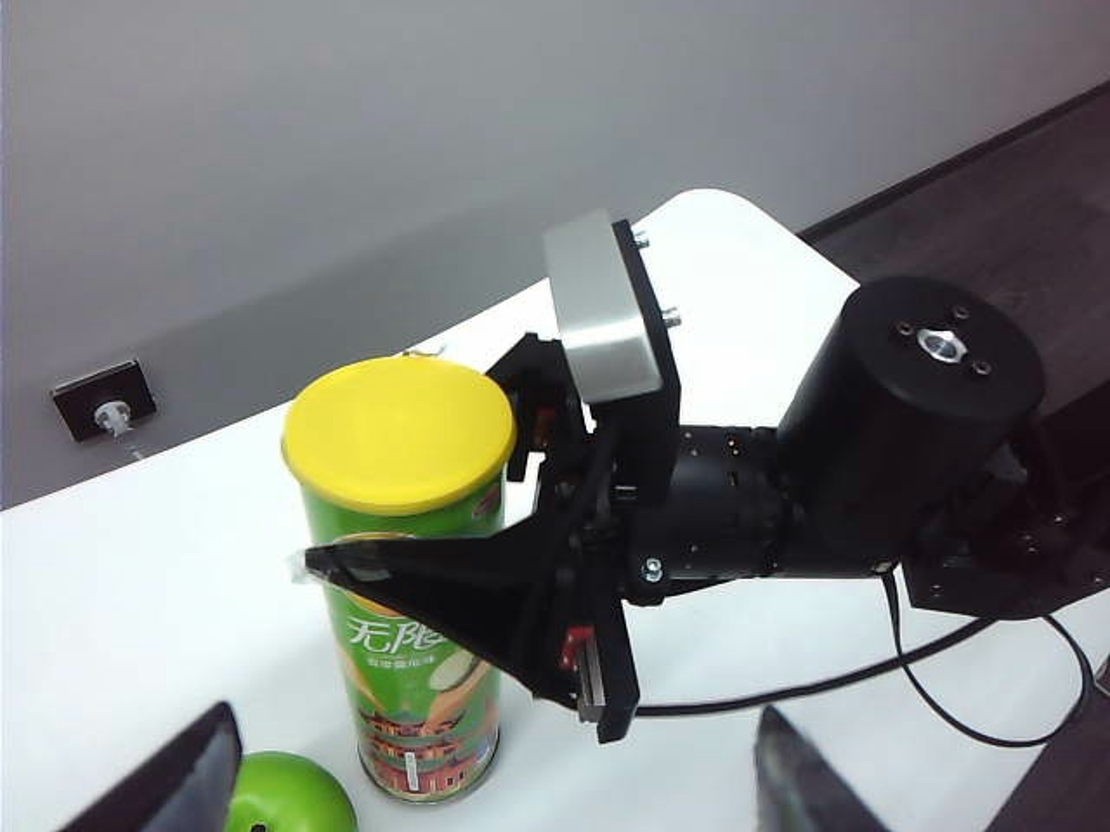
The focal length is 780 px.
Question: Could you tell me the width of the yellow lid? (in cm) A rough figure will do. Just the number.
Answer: 7

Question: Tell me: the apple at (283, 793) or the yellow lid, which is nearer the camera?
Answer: yellow lid

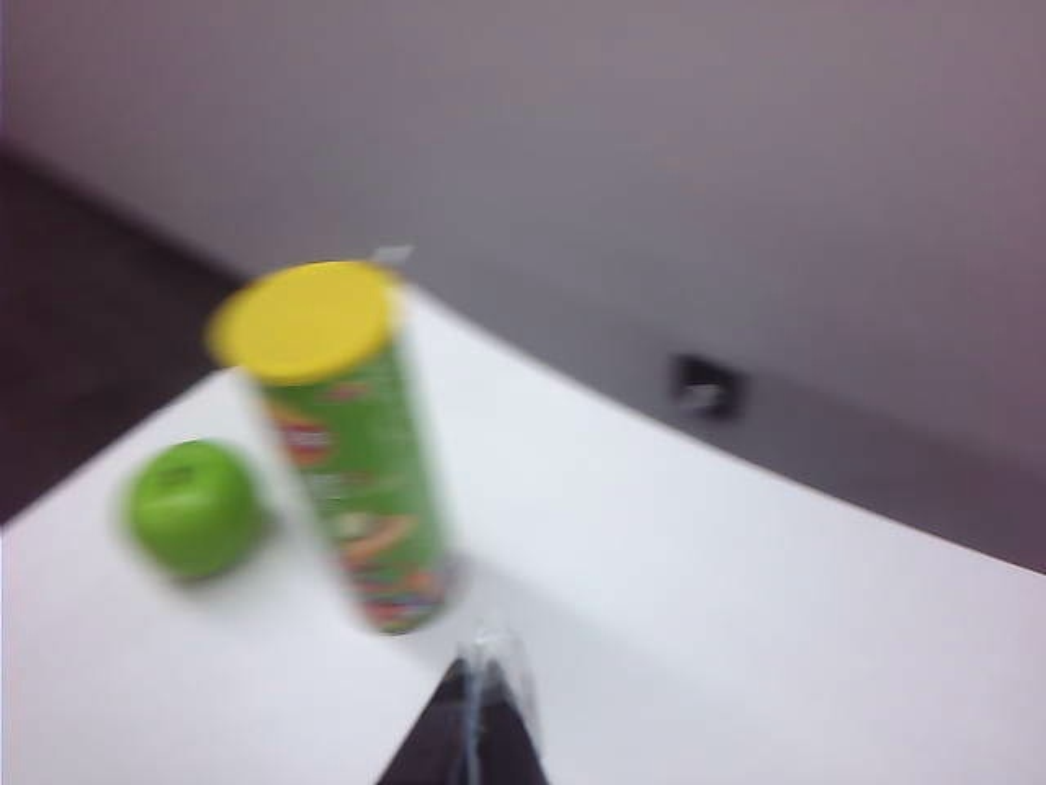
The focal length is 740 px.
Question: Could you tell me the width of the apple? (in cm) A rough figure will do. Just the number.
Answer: 8

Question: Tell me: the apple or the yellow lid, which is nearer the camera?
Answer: yellow lid

